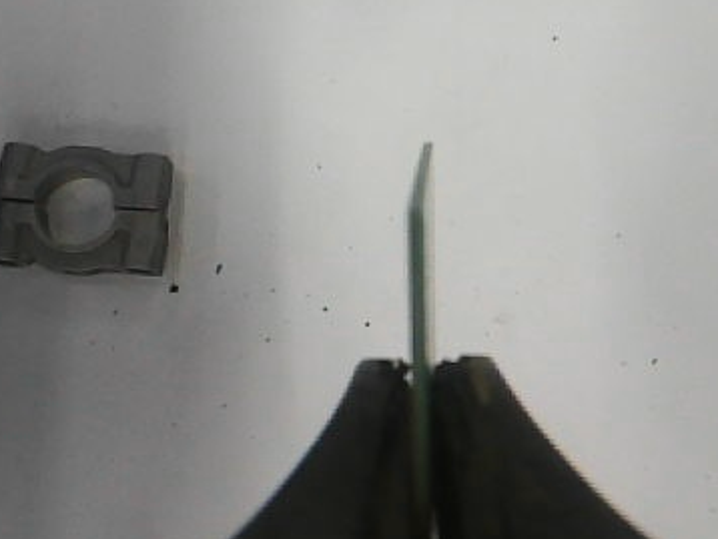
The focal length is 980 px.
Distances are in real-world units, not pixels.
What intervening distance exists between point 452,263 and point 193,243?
0.083 m

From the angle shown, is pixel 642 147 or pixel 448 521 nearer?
pixel 448 521

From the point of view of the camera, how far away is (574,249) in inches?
12.31

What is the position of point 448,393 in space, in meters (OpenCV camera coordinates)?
(0.010, 0.013, 0.106)

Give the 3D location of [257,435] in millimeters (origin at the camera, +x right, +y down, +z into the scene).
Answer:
(-30, 50, 304)

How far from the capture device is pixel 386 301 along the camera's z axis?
0.312 m

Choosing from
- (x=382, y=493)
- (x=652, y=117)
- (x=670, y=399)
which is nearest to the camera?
(x=382, y=493)

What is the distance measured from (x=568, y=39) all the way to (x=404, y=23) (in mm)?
57

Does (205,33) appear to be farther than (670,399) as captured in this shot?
Yes

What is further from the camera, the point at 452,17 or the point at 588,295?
the point at 452,17

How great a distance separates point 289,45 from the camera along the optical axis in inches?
13.15

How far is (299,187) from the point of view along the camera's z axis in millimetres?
322

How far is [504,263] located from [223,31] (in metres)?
0.125

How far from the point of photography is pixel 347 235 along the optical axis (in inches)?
12.50

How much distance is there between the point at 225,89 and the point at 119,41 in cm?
4.1

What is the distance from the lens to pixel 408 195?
12.57 inches

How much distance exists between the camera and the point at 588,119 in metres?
0.322

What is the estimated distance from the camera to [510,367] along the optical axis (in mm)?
305

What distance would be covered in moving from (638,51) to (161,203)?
0.546 feet

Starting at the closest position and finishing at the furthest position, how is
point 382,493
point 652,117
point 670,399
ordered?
point 382,493
point 670,399
point 652,117

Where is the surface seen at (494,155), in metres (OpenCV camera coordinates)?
(0.045, -0.038, 0.321)

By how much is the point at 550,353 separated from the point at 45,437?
155 mm

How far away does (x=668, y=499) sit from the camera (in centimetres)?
29.4
